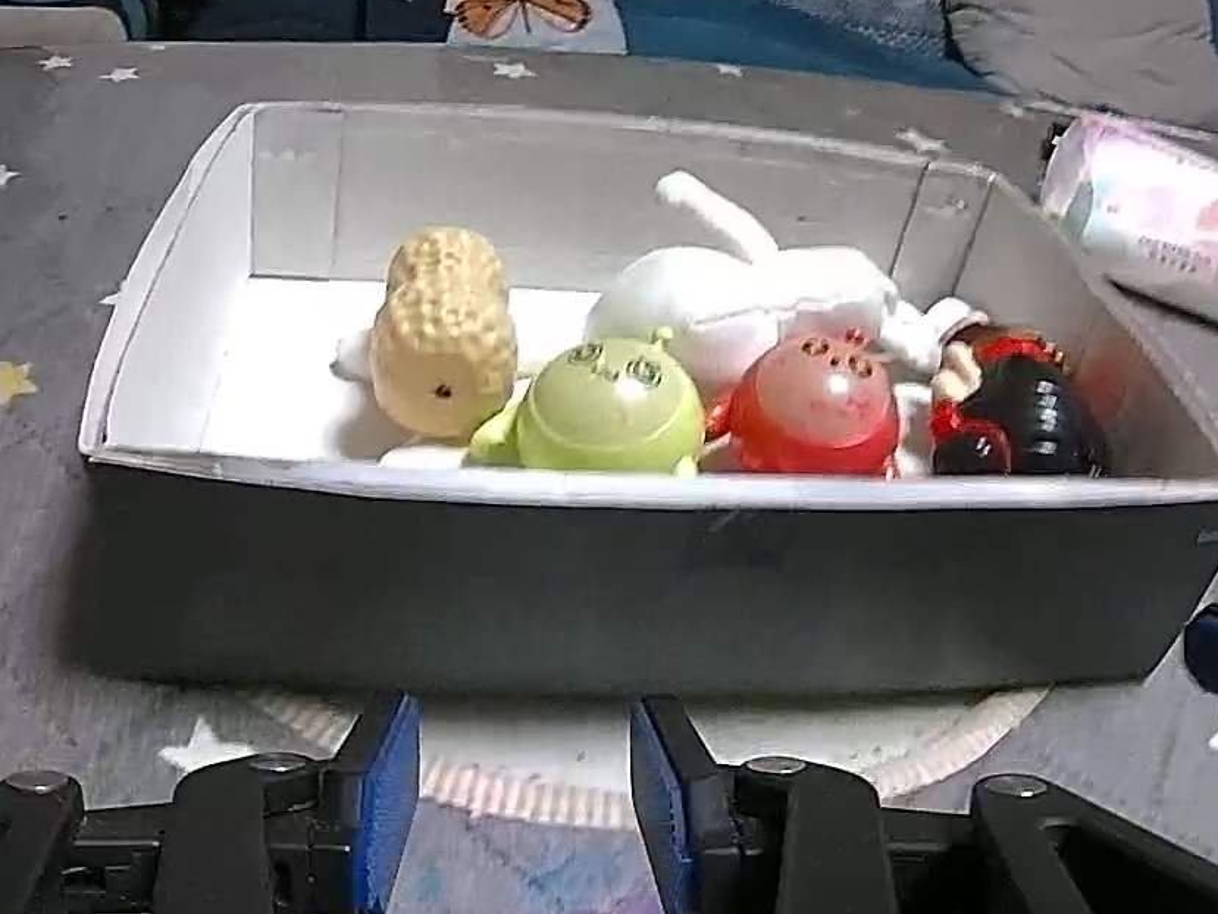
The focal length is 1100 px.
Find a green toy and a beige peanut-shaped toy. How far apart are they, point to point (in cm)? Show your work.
Green toy: pixel (600, 415), depth ≈ 27.3 cm
Beige peanut-shaped toy: pixel (445, 334), depth ≈ 28.4 cm
Offset in the image plane ≈ 4.5 cm
Depth offset = 28.4 − 27.3 = 1.1 cm
Total distance = √(offset in the image plane² + depth offset²) = √(4.5² + 1.1²) = 4.6 cm
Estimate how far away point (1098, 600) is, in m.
0.252
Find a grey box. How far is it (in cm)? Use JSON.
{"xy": [666, 584], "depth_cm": 23.2}
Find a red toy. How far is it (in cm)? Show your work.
Position in the image: (813, 407)
Edges: (726, 401), (896, 401)
Size in pixels = 896 − 726 = 170 px
Actual size ≈ 4.8 cm
Distance from the camera = focal length × actual size / size in pixels = 1100 × 4.8 / 170 = 31.1 cm
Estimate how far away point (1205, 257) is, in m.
0.437
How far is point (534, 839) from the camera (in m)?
0.232
